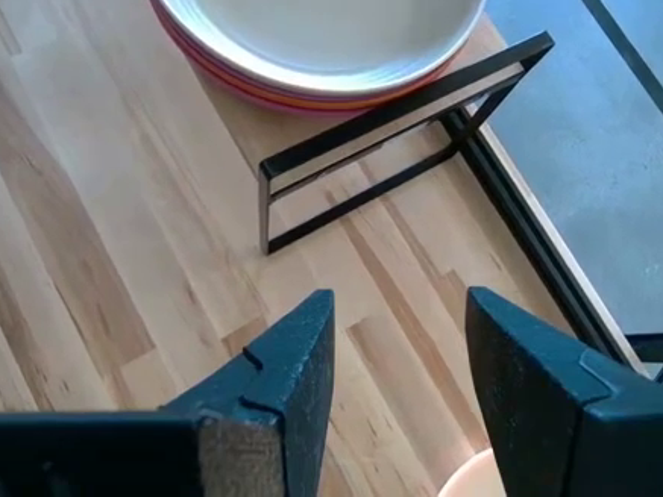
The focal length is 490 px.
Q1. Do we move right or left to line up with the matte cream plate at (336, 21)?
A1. left

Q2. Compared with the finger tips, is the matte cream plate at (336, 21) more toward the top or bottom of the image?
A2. top

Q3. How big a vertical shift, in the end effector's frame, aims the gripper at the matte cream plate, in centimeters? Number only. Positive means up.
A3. 6.6

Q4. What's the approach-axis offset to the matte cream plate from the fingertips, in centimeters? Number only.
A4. 21.0

